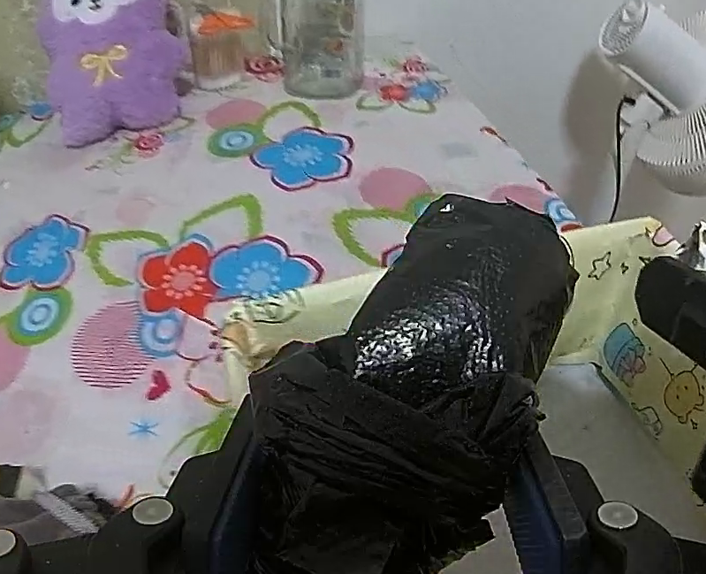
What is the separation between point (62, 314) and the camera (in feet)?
1.036

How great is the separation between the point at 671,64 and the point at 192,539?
0.701 m

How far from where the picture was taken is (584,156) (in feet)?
2.826

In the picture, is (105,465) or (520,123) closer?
(105,465)

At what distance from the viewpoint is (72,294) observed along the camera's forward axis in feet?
1.076

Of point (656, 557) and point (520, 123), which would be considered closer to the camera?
point (656, 557)

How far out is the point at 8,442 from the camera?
250 mm

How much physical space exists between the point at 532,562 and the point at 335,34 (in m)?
0.473

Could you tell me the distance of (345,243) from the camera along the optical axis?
359 mm

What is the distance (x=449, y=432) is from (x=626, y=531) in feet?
0.112

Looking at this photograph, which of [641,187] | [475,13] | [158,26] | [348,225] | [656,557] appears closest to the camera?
[656,557]

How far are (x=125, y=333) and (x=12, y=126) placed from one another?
37.5 cm

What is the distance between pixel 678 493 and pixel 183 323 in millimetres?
284

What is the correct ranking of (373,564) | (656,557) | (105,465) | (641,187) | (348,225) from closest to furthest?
(656,557) → (373,564) → (105,465) → (348,225) → (641,187)

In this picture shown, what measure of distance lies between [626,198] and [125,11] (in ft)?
3.123

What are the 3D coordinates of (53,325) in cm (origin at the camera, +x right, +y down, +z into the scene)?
(-19.1, 2.5, 30.9)

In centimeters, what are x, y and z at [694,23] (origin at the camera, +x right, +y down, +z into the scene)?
(48.1, -37.1, 59.1)

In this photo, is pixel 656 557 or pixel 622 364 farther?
pixel 622 364

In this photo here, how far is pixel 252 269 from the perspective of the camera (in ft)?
1.124

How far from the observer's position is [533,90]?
739 mm

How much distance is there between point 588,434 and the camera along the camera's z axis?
246mm

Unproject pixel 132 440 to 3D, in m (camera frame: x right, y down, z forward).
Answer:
(-0.114, 0.079, 0.257)

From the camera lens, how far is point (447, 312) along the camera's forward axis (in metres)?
0.099
